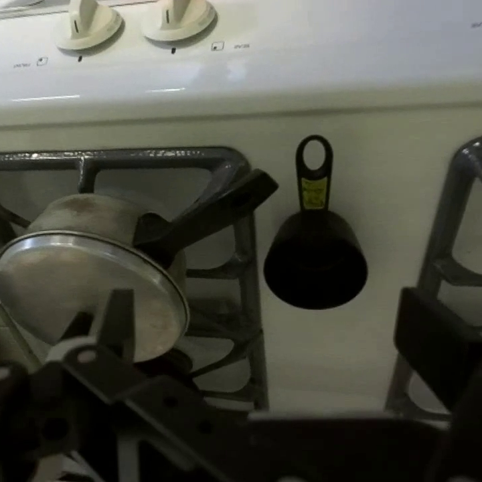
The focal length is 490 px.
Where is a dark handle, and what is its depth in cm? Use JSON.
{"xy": [225, 208], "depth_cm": 31.5}
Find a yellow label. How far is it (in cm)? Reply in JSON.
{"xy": [314, 188], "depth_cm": 34.0}
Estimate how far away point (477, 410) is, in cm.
8.9
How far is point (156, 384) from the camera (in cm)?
9.7
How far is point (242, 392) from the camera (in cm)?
61.2
